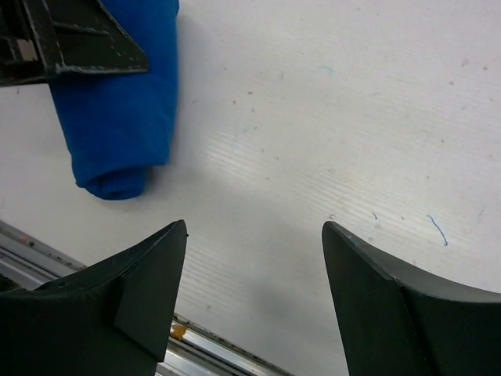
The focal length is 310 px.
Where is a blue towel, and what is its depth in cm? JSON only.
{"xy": [117, 117], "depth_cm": 20.4}
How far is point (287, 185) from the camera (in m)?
0.240
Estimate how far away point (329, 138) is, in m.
0.242
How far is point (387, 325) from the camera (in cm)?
7.8
